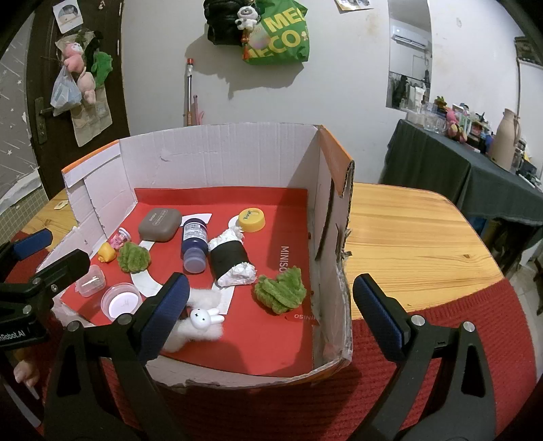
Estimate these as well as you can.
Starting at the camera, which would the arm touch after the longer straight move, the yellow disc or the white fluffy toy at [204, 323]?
The yellow disc.
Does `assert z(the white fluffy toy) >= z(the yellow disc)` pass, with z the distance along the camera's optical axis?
No.
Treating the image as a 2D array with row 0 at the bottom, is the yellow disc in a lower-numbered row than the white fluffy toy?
No.
